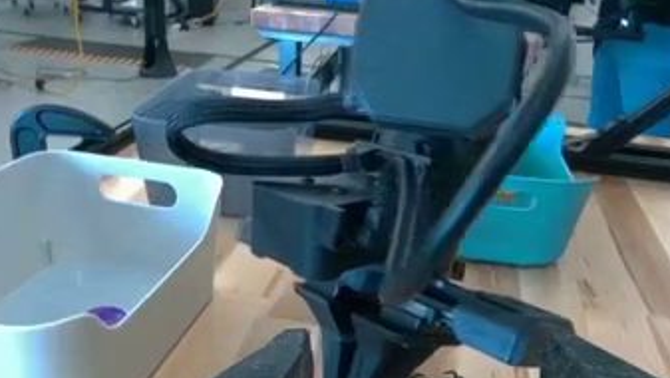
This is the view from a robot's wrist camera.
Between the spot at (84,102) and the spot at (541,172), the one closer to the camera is the spot at (541,172).
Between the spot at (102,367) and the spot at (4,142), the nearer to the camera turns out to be the spot at (102,367).
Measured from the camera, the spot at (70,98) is 151.9 in away.
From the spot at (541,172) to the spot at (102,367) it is 18.1 in.
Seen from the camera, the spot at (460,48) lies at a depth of 8.7 in.
